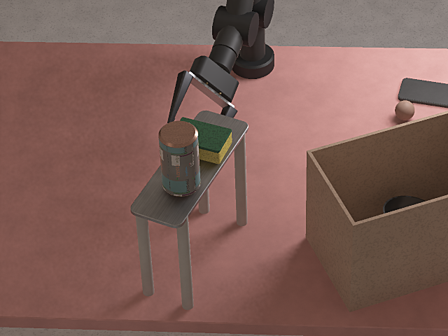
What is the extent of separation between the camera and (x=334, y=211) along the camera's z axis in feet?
8.82

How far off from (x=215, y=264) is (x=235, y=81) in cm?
38.1

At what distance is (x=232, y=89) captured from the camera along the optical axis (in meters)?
3.00

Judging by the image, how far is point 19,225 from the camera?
2.94m

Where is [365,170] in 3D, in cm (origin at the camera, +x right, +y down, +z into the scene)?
(25.6, 0.4, 282.7)

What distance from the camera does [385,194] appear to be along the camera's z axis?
2.89m

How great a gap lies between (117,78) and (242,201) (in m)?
0.51

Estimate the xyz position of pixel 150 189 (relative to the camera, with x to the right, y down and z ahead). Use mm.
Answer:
(-127, 37, 2671)

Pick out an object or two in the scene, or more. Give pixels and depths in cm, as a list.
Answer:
- can (179,158): 258.9 cm

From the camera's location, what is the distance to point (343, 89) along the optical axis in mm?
3200

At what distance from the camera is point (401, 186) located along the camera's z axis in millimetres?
2893

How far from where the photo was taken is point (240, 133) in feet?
9.08

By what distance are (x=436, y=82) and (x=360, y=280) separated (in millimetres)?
638

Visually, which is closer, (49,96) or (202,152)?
(202,152)

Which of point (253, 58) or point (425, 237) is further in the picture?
point (253, 58)

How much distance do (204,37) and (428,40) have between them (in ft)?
2.14

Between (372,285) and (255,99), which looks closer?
(372,285)

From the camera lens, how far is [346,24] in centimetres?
458.1
